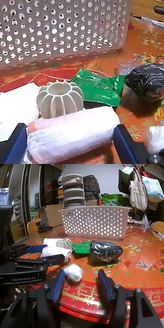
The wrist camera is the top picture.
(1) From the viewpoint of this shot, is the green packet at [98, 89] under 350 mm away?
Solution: Yes
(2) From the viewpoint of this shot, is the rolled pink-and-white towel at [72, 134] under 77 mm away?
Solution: No
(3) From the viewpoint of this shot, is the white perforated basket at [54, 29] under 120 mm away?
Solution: No
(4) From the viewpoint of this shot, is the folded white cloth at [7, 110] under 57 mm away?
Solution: No
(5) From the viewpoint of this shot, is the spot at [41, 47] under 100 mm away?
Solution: No
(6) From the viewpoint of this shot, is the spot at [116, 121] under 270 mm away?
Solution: Yes
